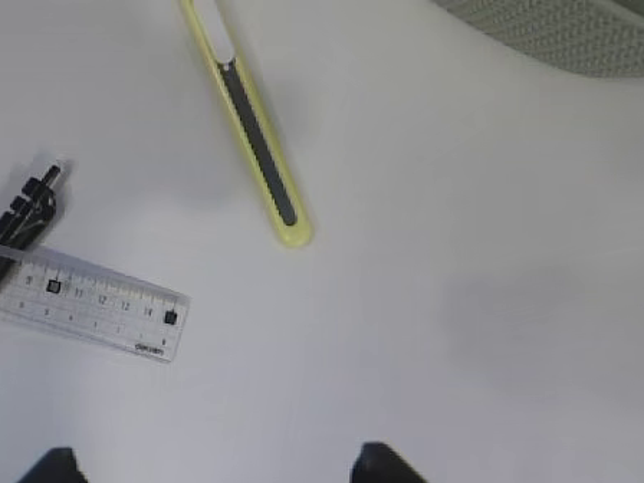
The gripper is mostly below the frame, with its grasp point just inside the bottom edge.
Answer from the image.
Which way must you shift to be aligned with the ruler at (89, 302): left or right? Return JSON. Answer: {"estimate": "left"}
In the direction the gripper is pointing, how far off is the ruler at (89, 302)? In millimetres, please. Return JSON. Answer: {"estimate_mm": 170}
